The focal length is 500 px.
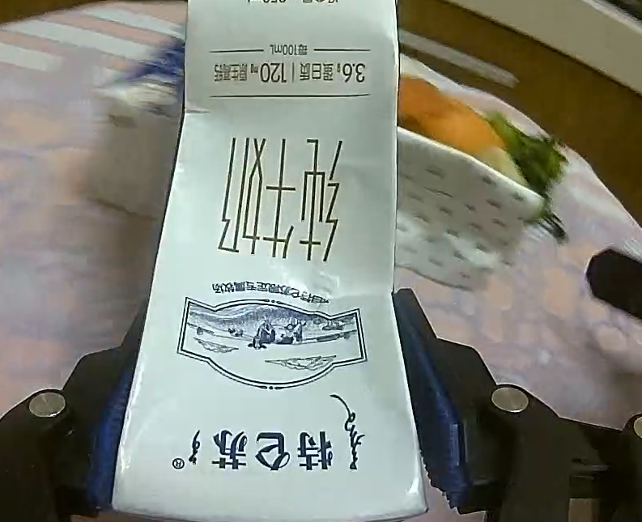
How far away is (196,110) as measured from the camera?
114mm

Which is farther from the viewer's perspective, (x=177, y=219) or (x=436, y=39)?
(x=436, y=39)

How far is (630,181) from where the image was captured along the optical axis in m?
0.438

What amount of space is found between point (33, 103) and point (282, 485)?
0.226m

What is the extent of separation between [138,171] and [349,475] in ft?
0.453

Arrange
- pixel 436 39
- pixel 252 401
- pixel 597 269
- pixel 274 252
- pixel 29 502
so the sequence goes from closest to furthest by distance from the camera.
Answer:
1. pixel 29 502
2. pixel 252 401
3. pixel 274 252
4. pixel 597 269
5. pixel 436 39

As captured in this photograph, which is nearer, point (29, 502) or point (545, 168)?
point (29, 502)

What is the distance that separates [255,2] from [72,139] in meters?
0.142

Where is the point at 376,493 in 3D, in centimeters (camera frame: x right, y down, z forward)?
(1.0, 4.0, 7.7)

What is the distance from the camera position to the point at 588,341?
226 mm

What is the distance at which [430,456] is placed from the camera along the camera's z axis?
0.084m

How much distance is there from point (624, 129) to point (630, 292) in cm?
34.6

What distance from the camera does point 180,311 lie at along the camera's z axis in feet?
0.313

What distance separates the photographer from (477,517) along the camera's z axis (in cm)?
15.5

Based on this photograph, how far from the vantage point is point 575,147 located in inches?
16.83

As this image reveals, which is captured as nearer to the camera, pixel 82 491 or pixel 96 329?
pixel 82 491

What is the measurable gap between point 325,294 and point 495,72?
357mm

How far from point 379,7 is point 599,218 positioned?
25.9 centimetres

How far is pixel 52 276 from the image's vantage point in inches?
6.44

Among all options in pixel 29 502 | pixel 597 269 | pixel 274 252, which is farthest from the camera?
pixel 597 269

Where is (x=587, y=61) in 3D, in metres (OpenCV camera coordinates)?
(0.232, -0.159, 0.355)

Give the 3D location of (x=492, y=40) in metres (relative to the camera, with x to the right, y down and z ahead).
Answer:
(0.149, -0.180, 0.372)

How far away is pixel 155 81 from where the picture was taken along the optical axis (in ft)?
0.523
